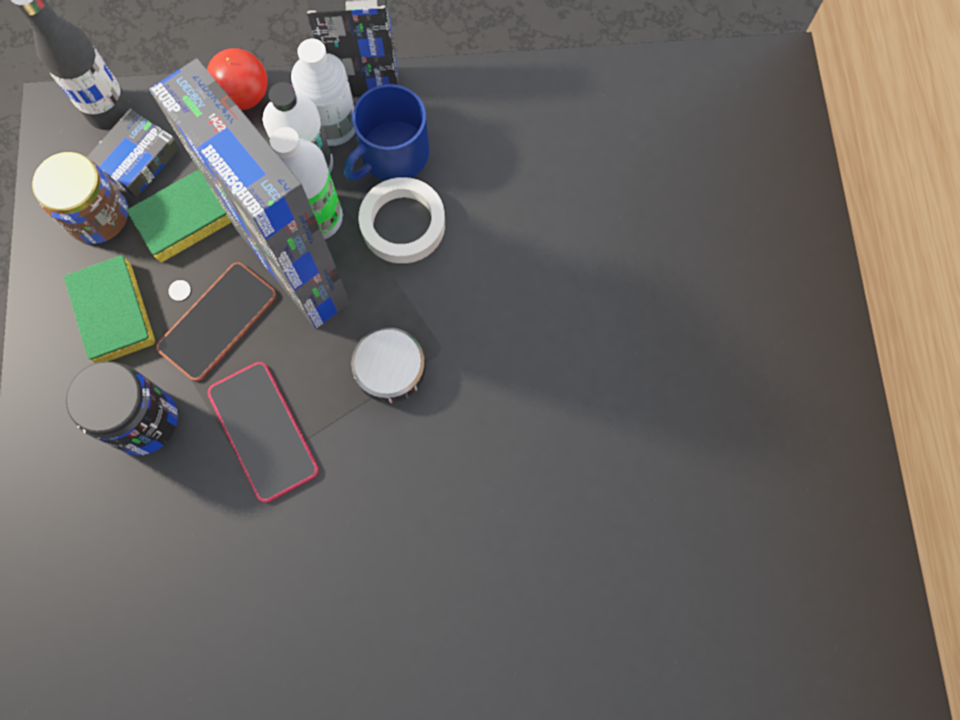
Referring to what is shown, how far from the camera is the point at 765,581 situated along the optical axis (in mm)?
1023

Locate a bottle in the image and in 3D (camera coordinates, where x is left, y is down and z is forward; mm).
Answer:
(325, 90), at (182, -317, 1066)

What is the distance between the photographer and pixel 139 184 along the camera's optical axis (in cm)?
114.5

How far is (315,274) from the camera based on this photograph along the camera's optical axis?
983 mm

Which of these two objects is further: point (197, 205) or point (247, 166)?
point (197, 205)

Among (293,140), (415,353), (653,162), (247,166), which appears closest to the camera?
(247,166)

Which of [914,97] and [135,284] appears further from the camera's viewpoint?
[135,284]

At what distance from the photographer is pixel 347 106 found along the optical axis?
1.120m

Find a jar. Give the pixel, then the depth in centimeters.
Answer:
(121, 408), 95.5 centimeters

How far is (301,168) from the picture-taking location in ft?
3.260

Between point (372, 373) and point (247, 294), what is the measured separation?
19.4 cm

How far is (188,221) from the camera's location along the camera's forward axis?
3.660ft

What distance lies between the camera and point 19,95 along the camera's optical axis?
82.04 inches

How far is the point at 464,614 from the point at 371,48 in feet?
2.230

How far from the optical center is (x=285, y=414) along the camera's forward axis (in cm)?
106.8

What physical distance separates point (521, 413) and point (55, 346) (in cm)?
57.1

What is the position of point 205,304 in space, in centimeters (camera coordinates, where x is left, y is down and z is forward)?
(33.5, -6.8, 110.7)

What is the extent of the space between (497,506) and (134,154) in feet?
2.070

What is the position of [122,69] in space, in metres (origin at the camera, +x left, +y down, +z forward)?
(0.829, -0.673, 2.103)
